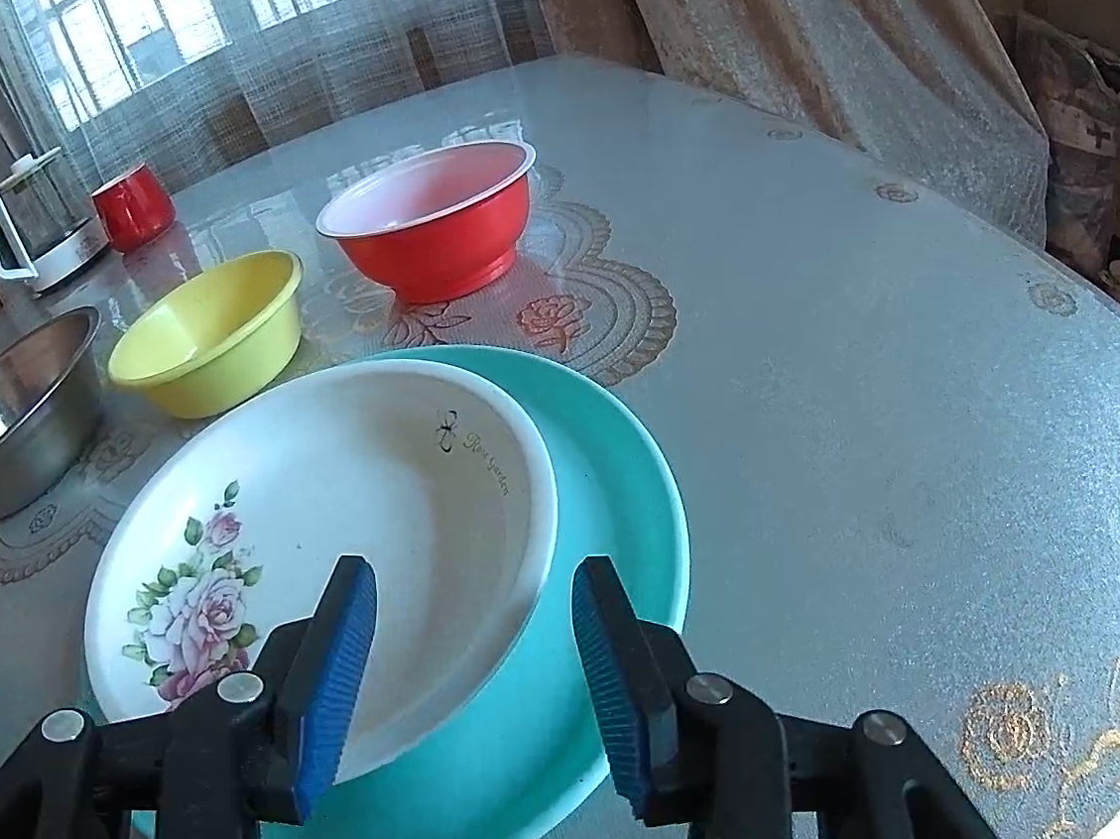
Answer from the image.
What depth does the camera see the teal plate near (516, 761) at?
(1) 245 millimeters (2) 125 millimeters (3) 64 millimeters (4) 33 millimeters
2
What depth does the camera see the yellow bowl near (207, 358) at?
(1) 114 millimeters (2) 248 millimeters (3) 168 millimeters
2
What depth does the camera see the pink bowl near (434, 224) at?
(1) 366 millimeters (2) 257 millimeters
2
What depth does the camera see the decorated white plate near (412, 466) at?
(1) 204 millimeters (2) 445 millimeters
1
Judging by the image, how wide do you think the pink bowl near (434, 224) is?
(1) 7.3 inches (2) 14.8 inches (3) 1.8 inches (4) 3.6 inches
4
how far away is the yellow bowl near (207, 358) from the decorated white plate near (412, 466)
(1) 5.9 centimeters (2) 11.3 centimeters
2
